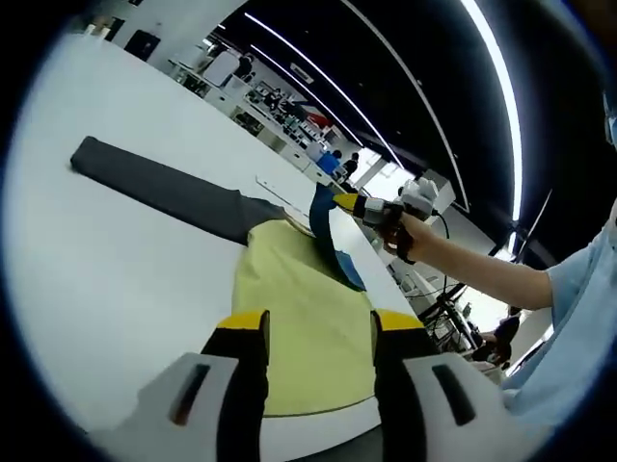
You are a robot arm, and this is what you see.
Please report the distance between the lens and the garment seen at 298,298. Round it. 11 inches
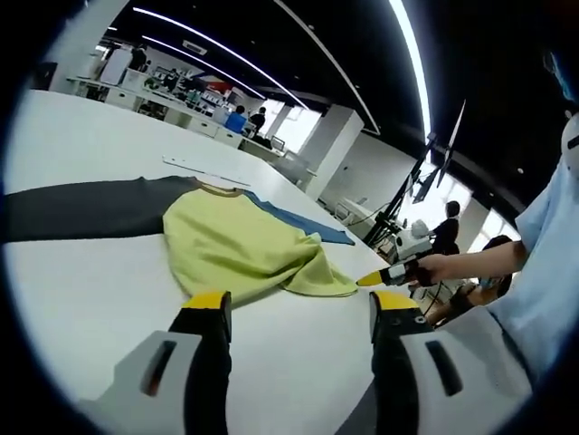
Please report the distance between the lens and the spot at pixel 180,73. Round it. 151 inches
